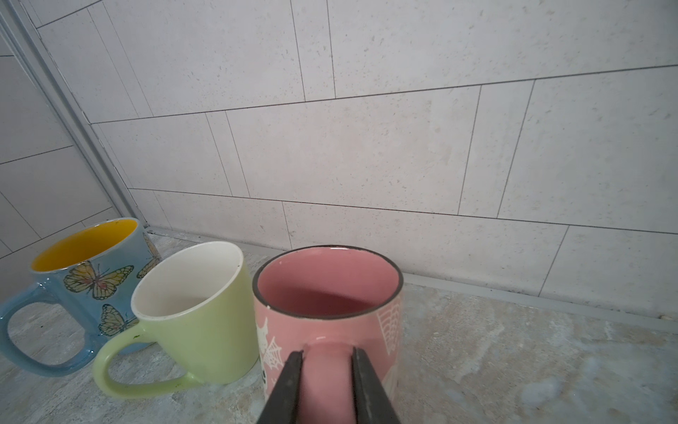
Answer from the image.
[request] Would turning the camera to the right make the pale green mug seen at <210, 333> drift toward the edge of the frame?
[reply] yes
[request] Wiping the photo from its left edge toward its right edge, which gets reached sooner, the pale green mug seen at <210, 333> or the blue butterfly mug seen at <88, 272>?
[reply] the blue butterfly mug
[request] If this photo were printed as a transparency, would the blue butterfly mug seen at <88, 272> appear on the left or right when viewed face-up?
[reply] left
